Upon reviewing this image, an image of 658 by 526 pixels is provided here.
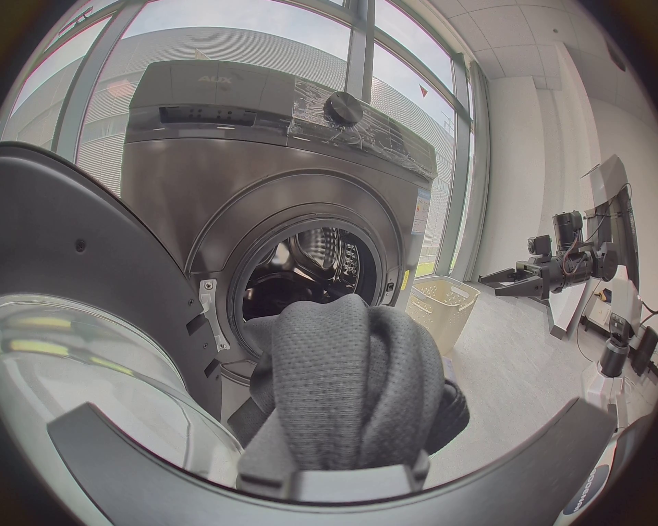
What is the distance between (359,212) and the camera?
0.318 meters

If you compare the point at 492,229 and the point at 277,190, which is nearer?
the point at 277,190

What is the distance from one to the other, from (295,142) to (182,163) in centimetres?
15.1

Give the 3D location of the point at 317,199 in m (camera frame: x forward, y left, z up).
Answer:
(0.272, 0.016, 0.098)

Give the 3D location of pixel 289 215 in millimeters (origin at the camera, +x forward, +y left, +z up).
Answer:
(259, 58, 69)

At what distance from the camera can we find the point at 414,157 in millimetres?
327

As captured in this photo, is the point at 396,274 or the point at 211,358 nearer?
the point at 211,358

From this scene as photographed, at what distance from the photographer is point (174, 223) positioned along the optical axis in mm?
179

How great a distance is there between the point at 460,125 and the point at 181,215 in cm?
238.8

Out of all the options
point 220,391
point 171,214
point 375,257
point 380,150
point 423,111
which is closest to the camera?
point 171,214

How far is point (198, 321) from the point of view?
0.183 metres

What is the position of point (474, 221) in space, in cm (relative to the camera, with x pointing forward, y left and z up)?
(154.2, -154.5, 42.7)

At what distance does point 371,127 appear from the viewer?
26.6 cm

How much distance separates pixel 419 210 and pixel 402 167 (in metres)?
0.126

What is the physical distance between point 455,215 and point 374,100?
4.656 ft

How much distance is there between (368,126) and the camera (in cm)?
26.2

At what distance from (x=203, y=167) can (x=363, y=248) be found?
0.306 m

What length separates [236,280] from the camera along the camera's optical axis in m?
0.246

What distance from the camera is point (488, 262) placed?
5.216ft

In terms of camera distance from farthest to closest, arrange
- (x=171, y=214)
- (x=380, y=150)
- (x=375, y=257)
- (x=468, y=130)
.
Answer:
(x=468, y=130) → (x=375, y=257) → (x=380, y=150) → (x=171, y=214)

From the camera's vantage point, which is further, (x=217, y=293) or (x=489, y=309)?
(x=489, y=309)

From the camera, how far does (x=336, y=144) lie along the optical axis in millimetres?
247

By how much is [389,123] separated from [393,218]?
0.196m
